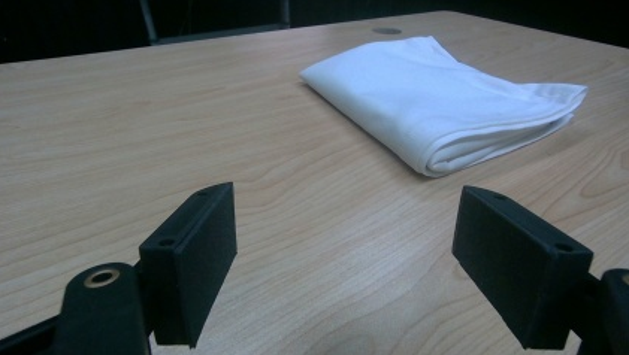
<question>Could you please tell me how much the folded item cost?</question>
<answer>Can't tell from the photo</answer>
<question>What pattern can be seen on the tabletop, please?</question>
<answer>Wood grain</answer>
<question>How much farther into the scene does pixel x=90, y=27 lie than pixel x=5, y=185?</question>
<answer>Just about 48.6 inches.</answer>
<question>Report the depth value at the cloth seen at x=445, y=100.</question>
<answer>The cloth seen at x=445, y=100 sits about 9.9 inches away.</answer>
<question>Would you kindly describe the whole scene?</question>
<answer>A folded white cloth lies on a light tabletop with a wood-grain pattern. Two dark gripper fingers reach in from the lower left and lower right, with empty table surface between them. The background beyond the table is mostly dark.</answer>
